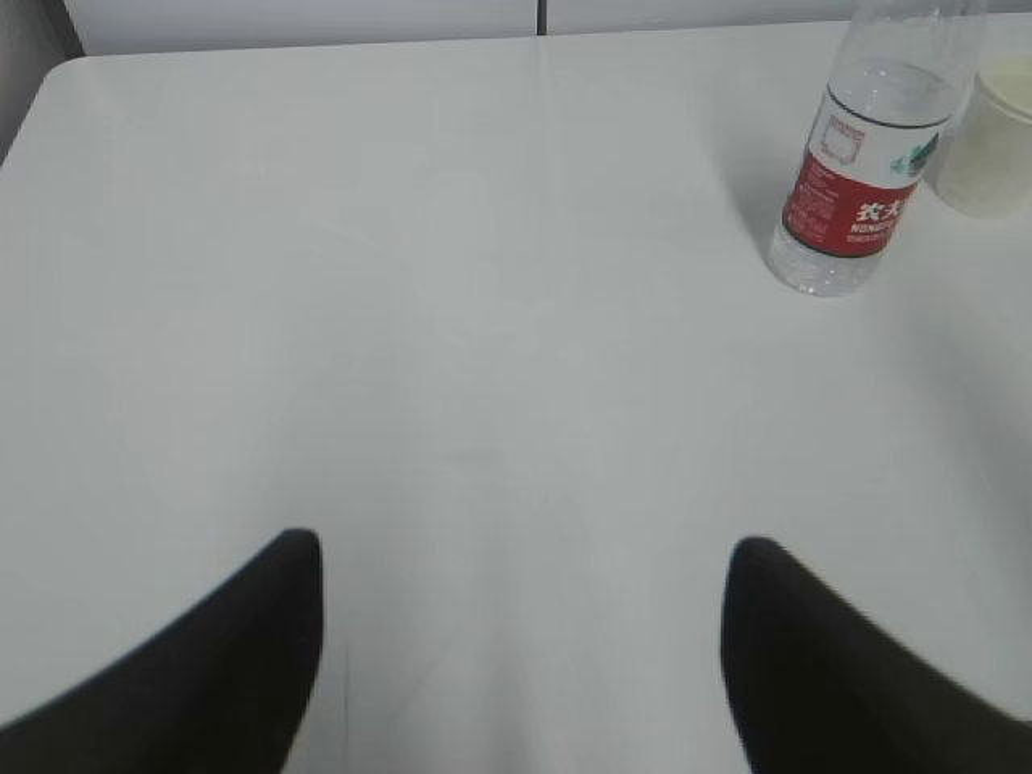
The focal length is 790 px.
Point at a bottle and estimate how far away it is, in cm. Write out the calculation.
Location: (908, 57)
Edges: (817, 115), (928, 159)
Size in pixels = √((928 − 817)² + (159 − 115)²) = 119 px
Real size ≈ 5.7 cm
Depth = focal length × real size ÷ size in pixels = 790 × 5.7 ÷ 119 = 37.8 cm
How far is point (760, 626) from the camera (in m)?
0.091
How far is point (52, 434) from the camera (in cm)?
38.9
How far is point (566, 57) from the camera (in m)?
0.634
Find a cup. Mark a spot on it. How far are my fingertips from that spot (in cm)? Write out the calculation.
Where the fingertips would meet: pixel (533, 595), depth ≈ 12.0 cm
Cup: pixel (987, 168), depth ≈ 49.1 cm
Ahead = object depth − fingertip depth = 49.1 − 12.0 = 37.1 cm
Right of the fingertips ≈ 28.6 cm
Down from the fingertips ≈ -15.3 cm
Straight-line distance = √(ahead² + right² + down²) = √(37.1² + 28.6² + (-15.3)²) = 49.3 cm
